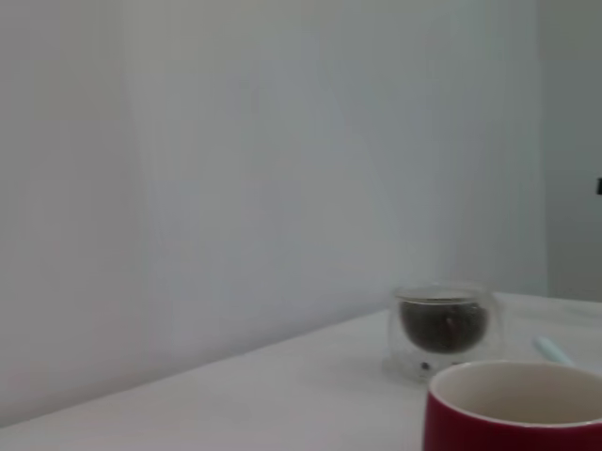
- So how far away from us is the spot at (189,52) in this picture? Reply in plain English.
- Relative to the camera, the spot at (189,52) sits at a depth of 22.7 inches.
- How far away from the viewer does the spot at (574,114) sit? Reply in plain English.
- The distance between the lens and the spot at (574,114) is 41.3 inches.
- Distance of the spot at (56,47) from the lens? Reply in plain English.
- In this image, the depth of the spot at (56,47) is roughly 19.4 inches.
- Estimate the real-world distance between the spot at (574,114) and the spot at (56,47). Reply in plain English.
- The spot at (574,114) and the spot at (56,47) are 35.5 inches apart.
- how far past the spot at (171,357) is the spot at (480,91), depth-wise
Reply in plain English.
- Along the depth axis, the spot at (480,91) lies beyond the spot at (171,357) by 13.2 inches.
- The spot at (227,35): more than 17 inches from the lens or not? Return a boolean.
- True
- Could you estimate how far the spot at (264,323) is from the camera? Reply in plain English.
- The photo places the spot at (264,323) at a depth of 26.3 inches.
